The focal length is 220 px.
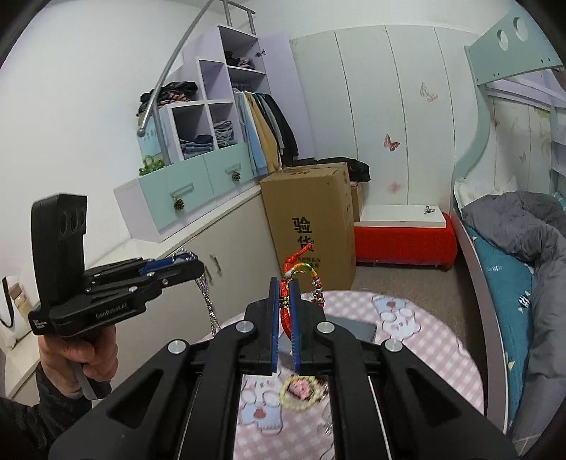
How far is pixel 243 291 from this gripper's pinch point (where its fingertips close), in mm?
1098

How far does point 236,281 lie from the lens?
1.11 m

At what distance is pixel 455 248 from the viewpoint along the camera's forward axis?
1.16 m

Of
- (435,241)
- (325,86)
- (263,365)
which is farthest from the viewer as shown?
(325,86)

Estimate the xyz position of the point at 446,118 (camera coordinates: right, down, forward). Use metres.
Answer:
(1.183, -0.802, 1.078)

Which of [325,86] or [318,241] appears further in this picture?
[325,86]

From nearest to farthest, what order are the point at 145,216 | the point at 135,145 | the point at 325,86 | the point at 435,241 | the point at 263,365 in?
1. the point at 263,365
2. the point at 145,216
3. the point at 135,145
4. the point at 435,241
5. the point at 325,86

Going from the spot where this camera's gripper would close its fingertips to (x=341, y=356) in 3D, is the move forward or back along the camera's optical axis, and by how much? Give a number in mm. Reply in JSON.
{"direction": "back", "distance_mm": 71}

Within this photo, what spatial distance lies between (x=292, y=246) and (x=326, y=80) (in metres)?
1.26

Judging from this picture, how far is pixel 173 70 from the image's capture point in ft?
3.58

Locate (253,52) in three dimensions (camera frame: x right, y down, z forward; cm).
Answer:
(-23.4, -146.4, 134.7)

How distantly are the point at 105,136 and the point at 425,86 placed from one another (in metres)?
2.05

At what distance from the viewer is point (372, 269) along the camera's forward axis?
154.4 centimetres

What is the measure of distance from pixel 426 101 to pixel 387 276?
132.6cm

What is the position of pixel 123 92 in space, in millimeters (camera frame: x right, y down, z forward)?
(-924, -804, 825)

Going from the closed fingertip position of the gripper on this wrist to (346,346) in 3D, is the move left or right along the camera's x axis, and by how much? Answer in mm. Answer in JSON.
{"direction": "right", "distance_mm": 20}

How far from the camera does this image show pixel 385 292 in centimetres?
130.7

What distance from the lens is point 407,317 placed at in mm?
350

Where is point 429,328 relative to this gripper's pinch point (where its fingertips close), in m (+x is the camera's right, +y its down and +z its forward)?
(0.273, 0.146, 0.180)

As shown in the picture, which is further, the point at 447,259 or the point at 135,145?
the point at 447,259

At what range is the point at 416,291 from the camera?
1223 mm

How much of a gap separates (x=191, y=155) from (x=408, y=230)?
1369 mm

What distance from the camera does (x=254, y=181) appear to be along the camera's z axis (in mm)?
1374

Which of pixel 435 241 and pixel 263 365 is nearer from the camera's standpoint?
pixel 263 365

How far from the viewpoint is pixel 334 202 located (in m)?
1.07

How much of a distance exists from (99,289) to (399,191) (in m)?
1.79

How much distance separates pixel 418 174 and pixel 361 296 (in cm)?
139.7
